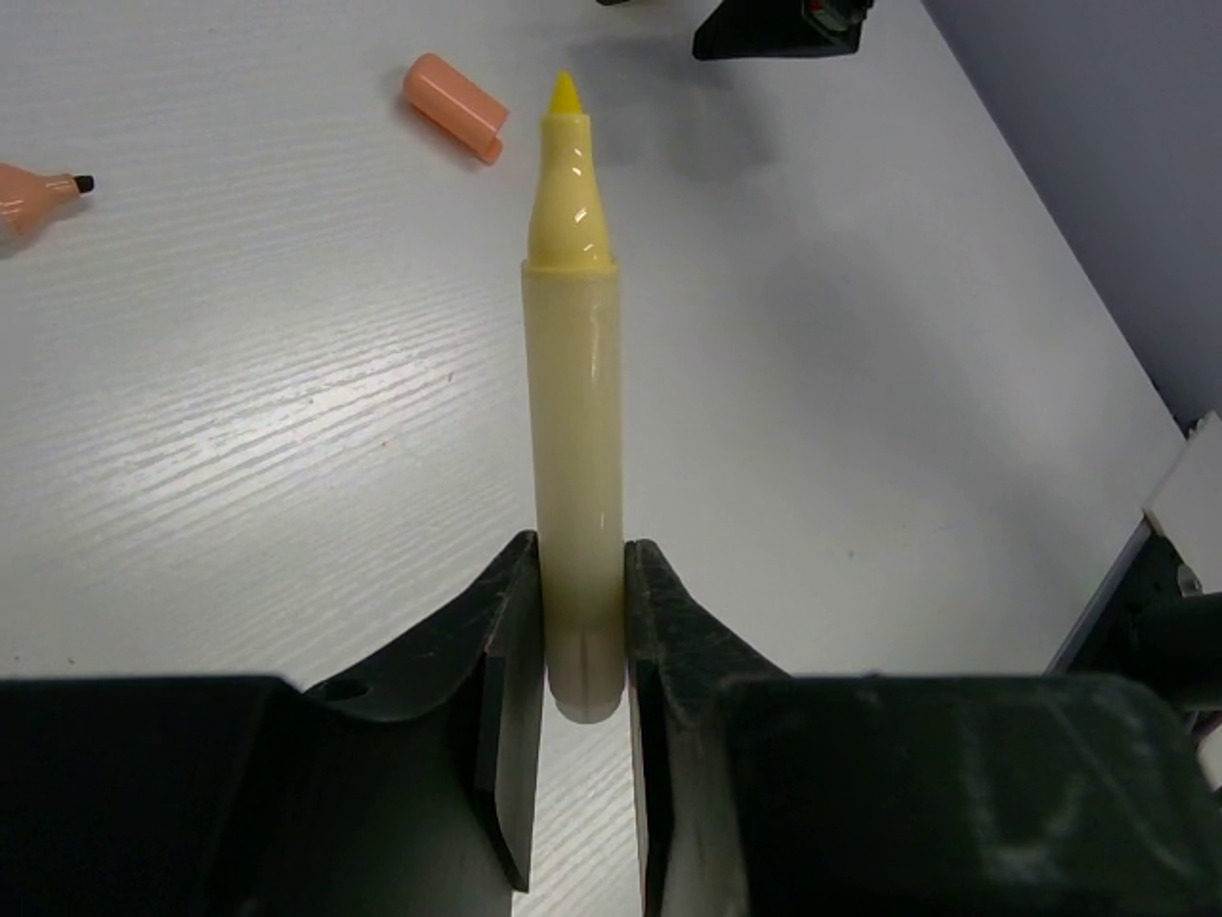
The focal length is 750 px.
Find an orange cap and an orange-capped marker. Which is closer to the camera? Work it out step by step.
Orange cap: at (440, 90), depth: about 28.9 cm
Orange-capped marker: at (31, 195), depth: about 21.0 cm
Compare the depths: 21.0 < 28.9
Closer: orange-capped marker
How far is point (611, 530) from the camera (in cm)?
11.7
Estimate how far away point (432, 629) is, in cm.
9.5
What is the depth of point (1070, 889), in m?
0.030
